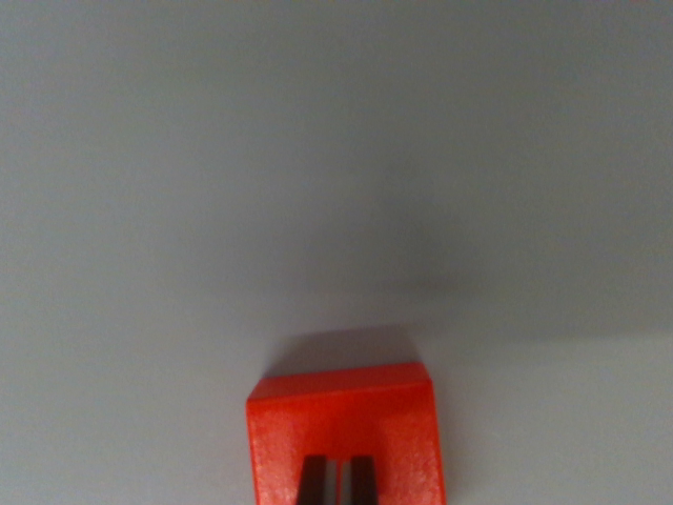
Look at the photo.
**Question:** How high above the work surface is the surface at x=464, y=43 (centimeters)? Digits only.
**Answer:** 0.0

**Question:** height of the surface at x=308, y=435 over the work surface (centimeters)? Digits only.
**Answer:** 1.9

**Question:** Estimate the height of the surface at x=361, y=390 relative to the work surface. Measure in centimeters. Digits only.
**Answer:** 1.8

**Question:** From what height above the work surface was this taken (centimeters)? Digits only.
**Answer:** 16.7

